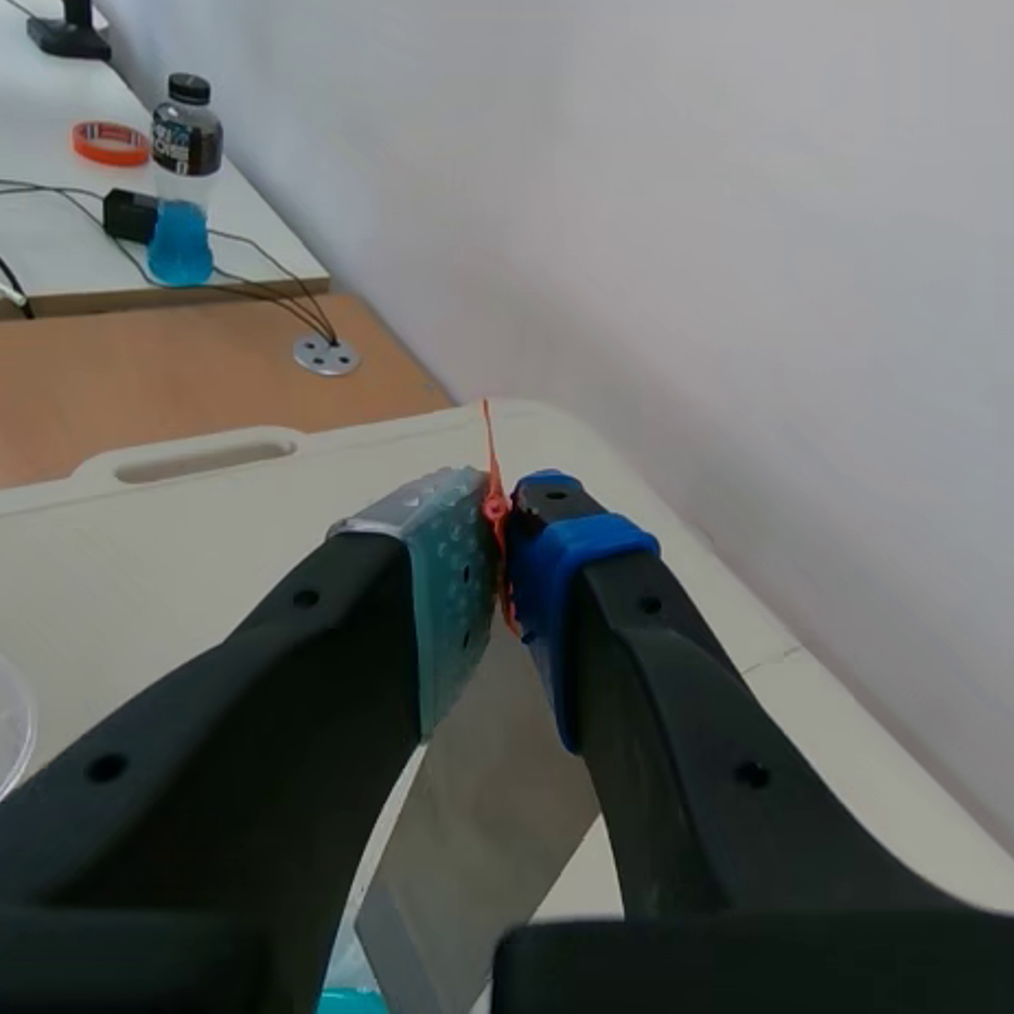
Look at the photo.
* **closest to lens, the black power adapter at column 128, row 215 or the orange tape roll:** the black power adapter
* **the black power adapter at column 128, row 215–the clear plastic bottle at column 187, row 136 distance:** 173 millimetres
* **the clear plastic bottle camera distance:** 870 millimetres
